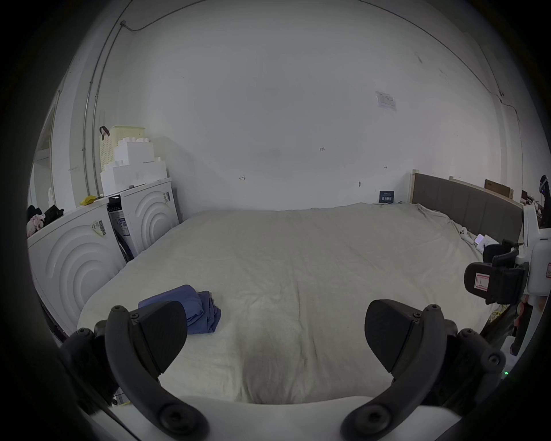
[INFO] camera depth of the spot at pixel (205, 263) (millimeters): 599
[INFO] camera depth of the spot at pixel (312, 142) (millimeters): 1161
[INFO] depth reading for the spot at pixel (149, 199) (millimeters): 882
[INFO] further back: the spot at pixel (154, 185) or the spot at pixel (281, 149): spot at pixel (281, 149)
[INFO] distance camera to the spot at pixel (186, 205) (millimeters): 1334
